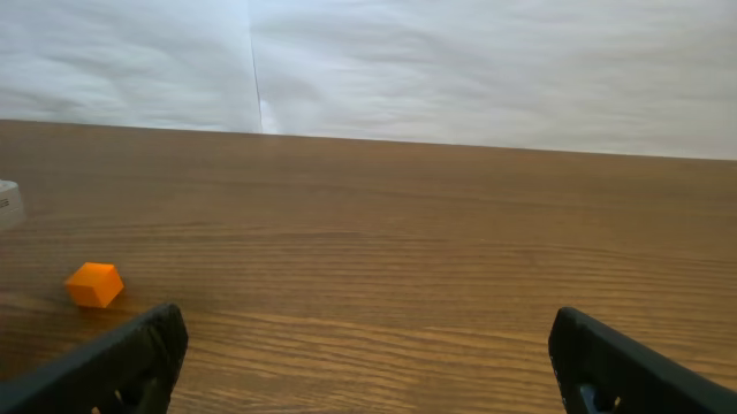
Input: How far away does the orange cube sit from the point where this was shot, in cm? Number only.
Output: 31
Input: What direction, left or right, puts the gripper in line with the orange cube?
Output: left
